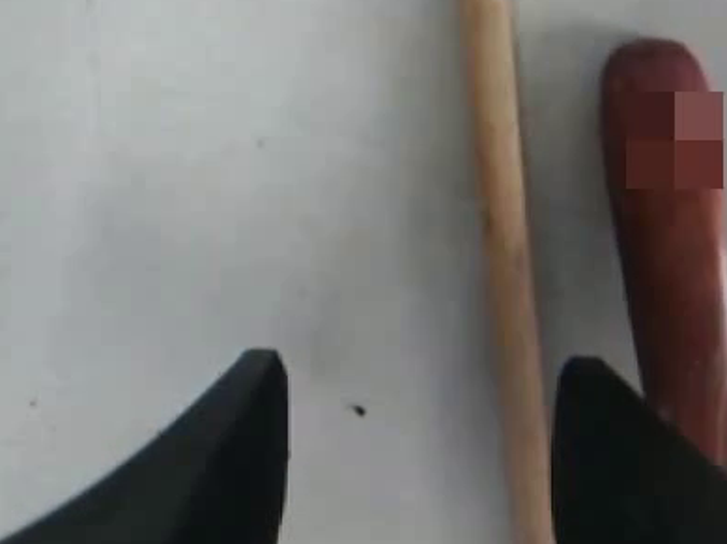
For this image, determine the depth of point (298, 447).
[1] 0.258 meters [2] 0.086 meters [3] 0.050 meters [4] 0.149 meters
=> [4] 0.149 meters
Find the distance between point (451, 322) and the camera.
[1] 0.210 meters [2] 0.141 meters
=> [2] 0.141 meters
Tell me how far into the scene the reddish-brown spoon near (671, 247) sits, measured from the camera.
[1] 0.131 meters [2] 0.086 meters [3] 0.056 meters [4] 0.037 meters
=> [1] 0.131 meters
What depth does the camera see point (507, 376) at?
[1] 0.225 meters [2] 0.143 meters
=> [2] 0.143 meters
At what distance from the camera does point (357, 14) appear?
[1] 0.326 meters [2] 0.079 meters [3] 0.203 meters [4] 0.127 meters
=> [4] 0.127 meters
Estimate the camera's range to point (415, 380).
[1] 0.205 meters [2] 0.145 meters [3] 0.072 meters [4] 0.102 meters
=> [2] 0.145 meters
